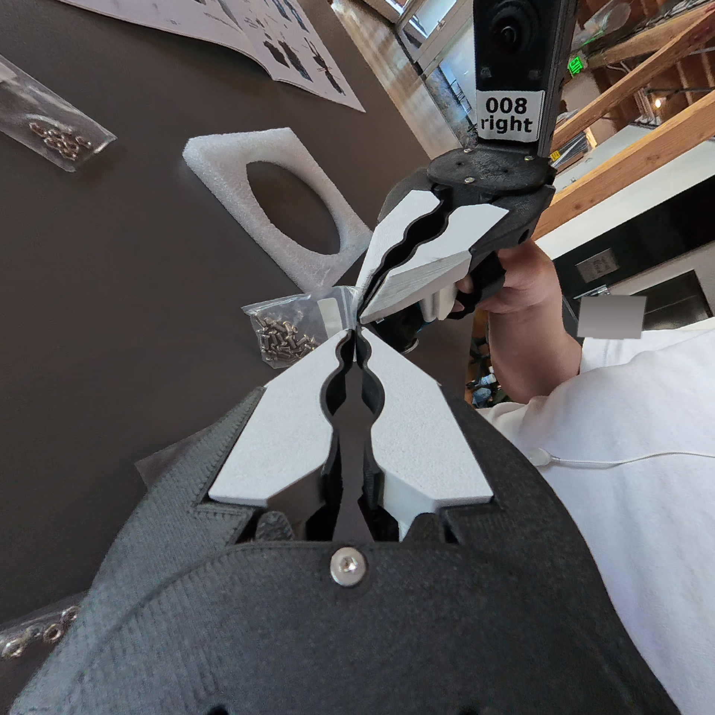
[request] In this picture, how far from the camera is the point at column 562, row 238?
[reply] 463.1 centimetres.
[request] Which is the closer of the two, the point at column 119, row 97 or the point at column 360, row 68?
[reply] The point at column 119, row 97.
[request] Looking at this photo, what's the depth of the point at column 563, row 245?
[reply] 447.5 centimetres.
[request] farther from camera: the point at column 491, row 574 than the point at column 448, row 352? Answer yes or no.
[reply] No.
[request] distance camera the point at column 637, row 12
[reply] 445.3 centimetres.
